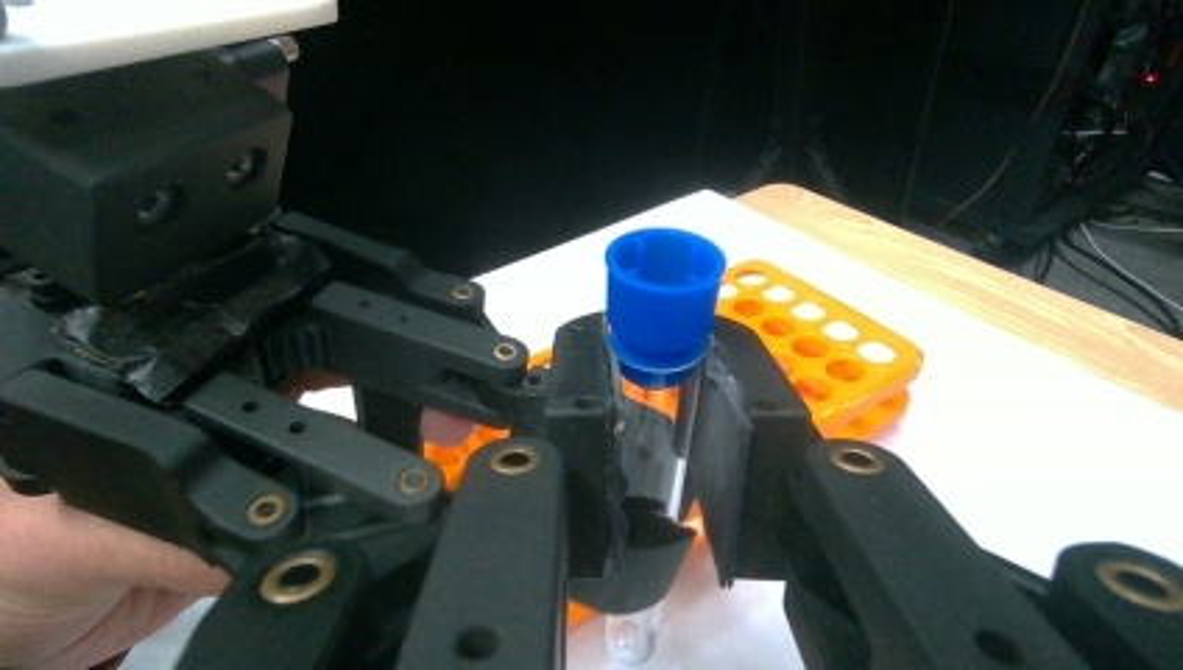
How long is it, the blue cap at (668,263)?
about 19 mm
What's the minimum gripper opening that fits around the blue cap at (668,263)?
about 12 mm
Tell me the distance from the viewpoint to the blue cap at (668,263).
about 73 mm
